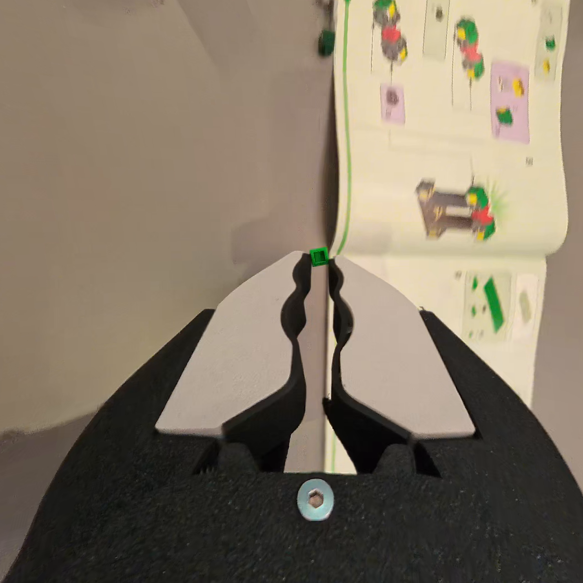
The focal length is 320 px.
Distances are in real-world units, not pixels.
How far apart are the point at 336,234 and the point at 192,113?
10.4 cm

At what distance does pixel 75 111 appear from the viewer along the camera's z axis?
16.7 centimetres

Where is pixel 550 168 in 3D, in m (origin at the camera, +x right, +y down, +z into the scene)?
(0.190, -0.090, 0.210)

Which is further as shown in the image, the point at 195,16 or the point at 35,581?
the point at 195,16

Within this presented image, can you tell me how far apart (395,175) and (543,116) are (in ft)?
0.45

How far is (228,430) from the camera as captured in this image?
0.07 m

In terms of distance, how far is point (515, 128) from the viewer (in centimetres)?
20.7

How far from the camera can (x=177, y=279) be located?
18.7 centimetres

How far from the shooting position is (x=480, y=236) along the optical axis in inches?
7.96

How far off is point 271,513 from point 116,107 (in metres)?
0.20

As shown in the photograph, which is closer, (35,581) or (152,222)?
(35,581)

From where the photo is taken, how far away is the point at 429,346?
0.263 ft

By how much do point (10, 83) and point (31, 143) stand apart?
2.8 cm

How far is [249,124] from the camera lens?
182 millimetres

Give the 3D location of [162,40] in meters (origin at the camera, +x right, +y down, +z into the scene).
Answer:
(-0.066, -0.132, 0.168)

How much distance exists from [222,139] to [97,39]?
2.86 inches

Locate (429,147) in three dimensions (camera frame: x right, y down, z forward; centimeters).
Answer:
(9.0, -9.3, 19.2)

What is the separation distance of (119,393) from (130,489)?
0.076 feet

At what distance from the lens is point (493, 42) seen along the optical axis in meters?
0.20

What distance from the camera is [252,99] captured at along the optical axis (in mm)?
180
